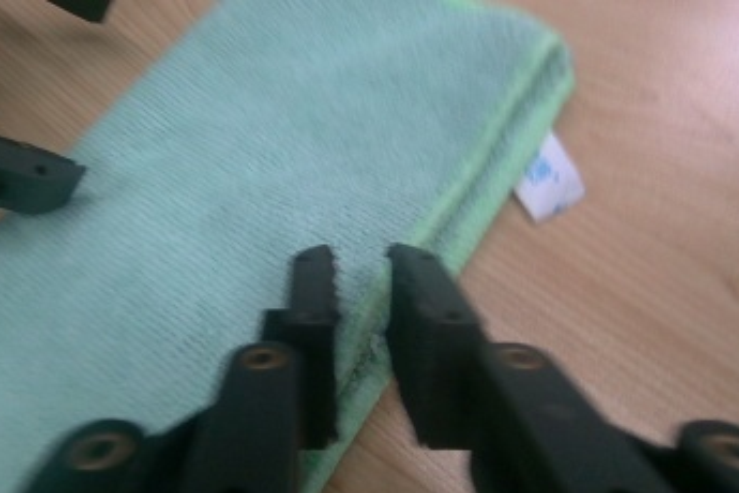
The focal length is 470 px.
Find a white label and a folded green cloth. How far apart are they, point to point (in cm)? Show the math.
White label: pixel (545, 176), depth ≈ 14.5 cm
Folded green cloth: pixel (221, 181), depth ≈ 14.1 cm
Difference across the image ≈ 10.0 cm
Depth difference = 14.5 − 14.1 = 0.4 cm
Distance = √(difference across the image² + depth difference²) = √(10.0² + 0.4²) = 10.0 cm
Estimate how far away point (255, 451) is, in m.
0.052
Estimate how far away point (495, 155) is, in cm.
14.2
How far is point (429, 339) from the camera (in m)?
0.073
